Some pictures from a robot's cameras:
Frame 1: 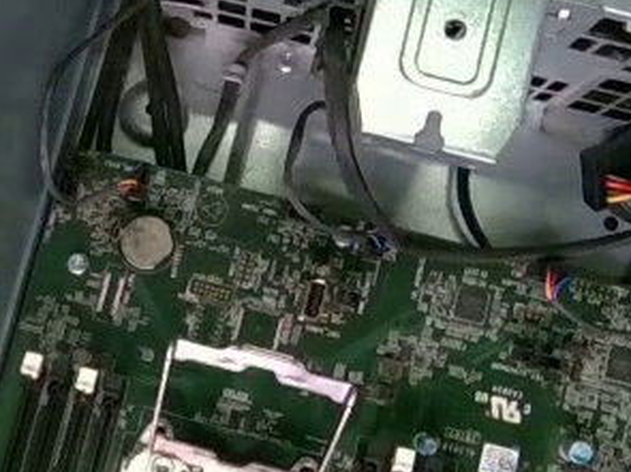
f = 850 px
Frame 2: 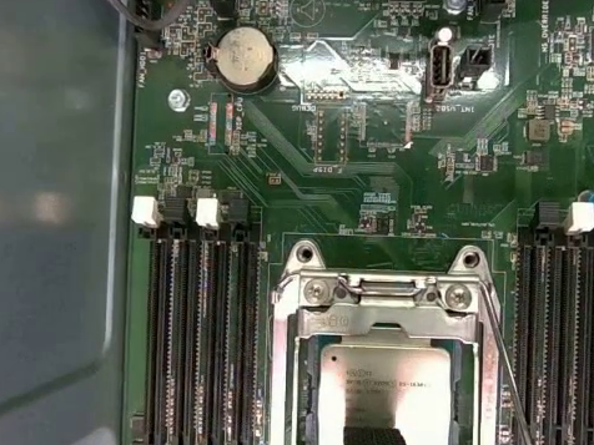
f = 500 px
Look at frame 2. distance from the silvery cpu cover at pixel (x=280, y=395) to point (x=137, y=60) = 5.0in.
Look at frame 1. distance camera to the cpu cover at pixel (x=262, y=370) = 12.4in.
